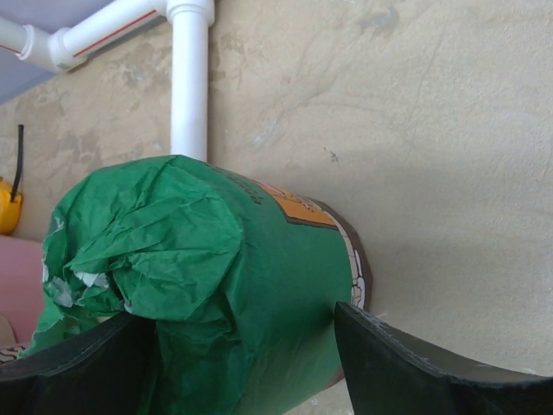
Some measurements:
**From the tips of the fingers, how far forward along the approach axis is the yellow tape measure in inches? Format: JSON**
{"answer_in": 9.3}

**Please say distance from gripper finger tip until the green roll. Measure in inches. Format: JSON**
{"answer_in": 2.2}

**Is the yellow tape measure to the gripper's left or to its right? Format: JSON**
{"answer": "left"}

